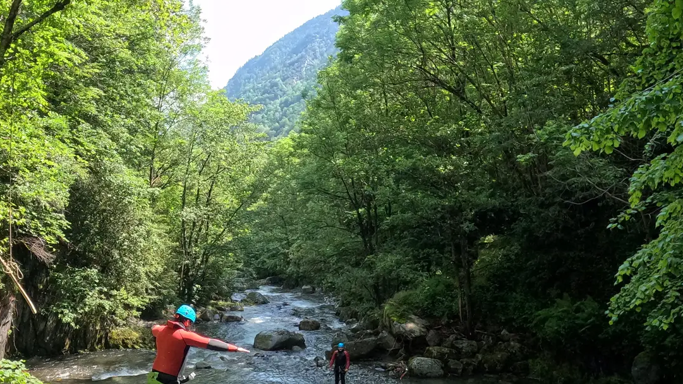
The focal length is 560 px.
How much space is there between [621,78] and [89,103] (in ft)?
48.8

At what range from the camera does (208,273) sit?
29.6m

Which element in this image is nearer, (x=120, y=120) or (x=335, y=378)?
(x=335, y=378)

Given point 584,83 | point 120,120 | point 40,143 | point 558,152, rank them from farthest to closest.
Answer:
point 120,120 → point 584,83 → point 558,152 → point 40,143

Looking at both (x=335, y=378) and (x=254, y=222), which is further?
(x=254, y=222)

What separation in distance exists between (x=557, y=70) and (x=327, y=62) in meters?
15.9

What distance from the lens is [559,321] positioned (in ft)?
52.4

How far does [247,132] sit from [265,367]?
1527 centimetres

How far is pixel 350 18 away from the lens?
2338 cm

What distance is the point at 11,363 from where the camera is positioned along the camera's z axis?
258 inches

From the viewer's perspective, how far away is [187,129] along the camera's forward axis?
2822cm

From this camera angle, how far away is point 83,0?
721cm

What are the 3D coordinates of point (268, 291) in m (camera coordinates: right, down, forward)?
(-5.69, 7.77, 42.98)

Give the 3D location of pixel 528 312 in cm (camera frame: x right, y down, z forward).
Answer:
(588, 384, 1788)

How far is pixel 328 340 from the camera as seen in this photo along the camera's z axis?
22.6 metres

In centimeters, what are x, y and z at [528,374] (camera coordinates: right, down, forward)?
(549, 540, 1650)

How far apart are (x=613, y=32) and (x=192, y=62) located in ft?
68.7

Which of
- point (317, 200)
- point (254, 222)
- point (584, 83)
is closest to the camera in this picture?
point (584, 83)

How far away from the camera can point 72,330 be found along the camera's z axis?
18.9 meters

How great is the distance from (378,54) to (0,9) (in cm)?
1366

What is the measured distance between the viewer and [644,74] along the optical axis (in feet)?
28.5

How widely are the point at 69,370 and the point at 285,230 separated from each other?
1812 centimetres
